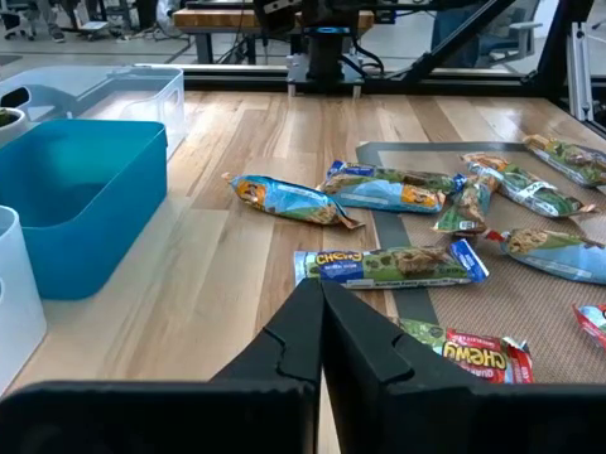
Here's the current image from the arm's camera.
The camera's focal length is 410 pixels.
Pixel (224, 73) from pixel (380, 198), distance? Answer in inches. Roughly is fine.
20

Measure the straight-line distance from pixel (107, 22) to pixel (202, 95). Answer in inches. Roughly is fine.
154

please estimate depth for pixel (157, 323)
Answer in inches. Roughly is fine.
11

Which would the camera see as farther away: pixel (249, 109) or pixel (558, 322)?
pixel (249, 109)

